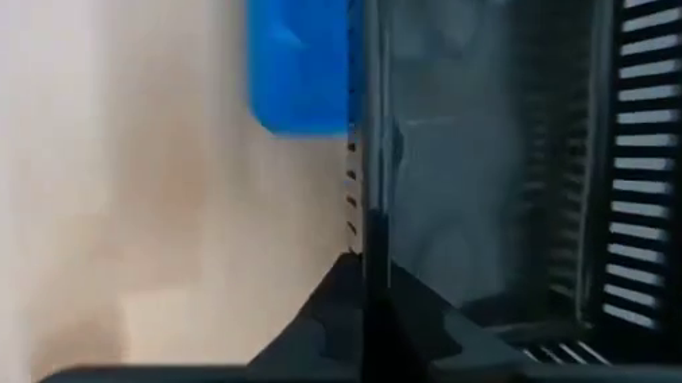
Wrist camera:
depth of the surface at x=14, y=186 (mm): 204
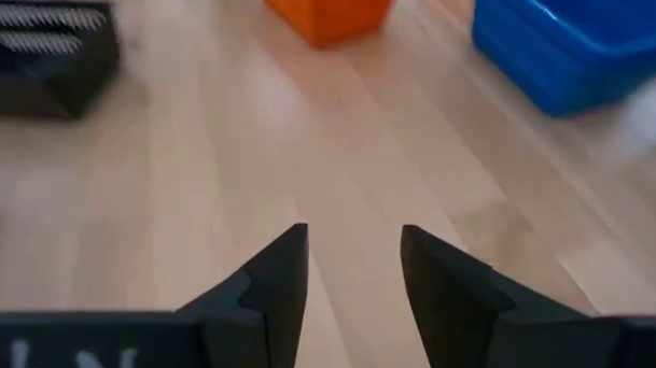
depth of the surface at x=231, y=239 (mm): 221
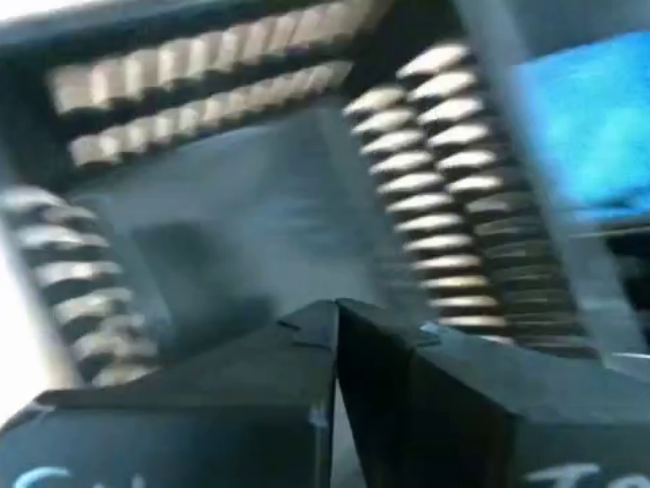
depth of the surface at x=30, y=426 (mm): 33
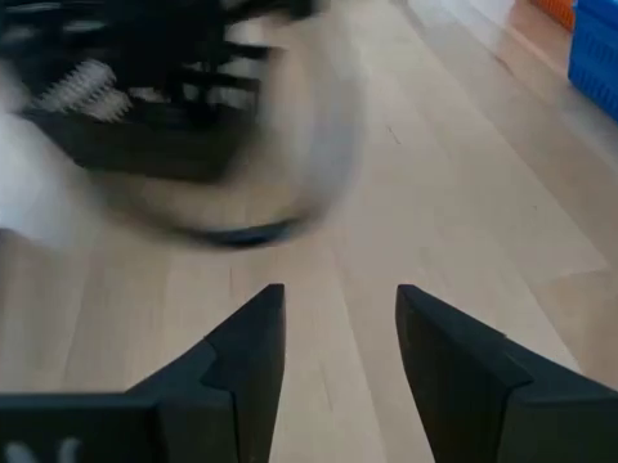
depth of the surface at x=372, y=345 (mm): 194
